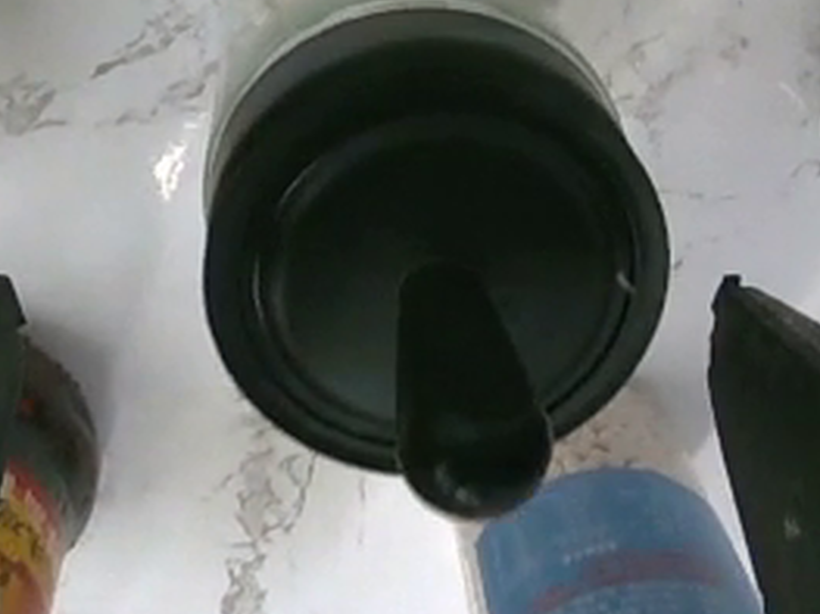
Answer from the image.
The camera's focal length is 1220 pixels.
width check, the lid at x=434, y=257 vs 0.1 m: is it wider No
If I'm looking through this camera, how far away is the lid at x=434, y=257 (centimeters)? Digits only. 15.6
